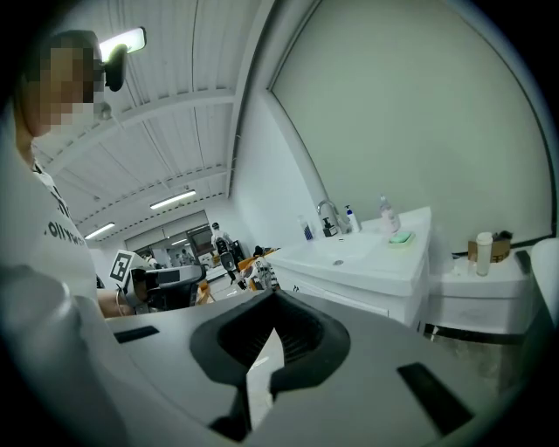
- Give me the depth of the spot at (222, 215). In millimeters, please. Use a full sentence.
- The spot at (222, 215) appears at a camera distance of 4097 millimeters.
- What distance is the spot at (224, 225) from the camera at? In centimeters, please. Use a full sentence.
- The camera sees the spot at (224, 225) at a depth of 406.2 centimeters.
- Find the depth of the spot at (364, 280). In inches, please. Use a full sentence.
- From the viewpoint of this photo, the spot at (364, 280) is 11.3 inches away.
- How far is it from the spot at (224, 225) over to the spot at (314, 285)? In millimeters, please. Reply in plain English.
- Straight-line distance, the spot at (224, 225) to the spot at (314, 285): 3972 millimeters.
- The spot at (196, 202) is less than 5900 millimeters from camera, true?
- yes
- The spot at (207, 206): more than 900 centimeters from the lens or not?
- no
